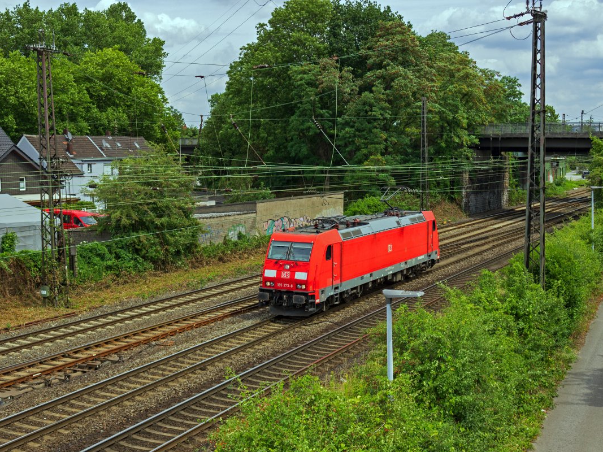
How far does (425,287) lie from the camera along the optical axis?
2719 cm

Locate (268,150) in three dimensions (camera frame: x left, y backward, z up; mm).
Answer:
(2884, -54005, 6690)

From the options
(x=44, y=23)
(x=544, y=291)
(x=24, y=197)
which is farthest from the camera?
(x=44, y=23)

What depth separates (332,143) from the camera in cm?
4888

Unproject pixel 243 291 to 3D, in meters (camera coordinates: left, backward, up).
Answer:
(2.49, -26.50, -2.82)

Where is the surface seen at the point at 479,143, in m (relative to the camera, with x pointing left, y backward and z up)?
(-16.93, -58.12, 7.82)

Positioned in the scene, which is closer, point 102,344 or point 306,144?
point 102,344

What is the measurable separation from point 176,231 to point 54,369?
48.5 feet

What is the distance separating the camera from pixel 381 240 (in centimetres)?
2481

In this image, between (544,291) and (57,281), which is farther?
(57,281)

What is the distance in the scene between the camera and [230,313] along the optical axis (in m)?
22.4

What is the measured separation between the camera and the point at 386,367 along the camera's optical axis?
39.8ft

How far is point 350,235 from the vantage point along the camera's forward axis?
22512 millimetres

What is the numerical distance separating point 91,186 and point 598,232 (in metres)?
24.7

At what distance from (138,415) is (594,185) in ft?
128

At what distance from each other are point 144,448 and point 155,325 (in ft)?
30.2

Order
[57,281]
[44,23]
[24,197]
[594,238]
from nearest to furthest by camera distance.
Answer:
[57,281] < [594,238] < [24,197] < [44,23]

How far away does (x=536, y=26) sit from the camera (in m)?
20.3

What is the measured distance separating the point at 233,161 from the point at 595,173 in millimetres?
30526

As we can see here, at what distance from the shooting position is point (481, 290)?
17.8 m

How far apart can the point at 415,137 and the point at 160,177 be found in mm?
26940

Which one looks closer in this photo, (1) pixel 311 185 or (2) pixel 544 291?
(2) pixel 544 291

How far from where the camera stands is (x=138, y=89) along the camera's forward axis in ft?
215
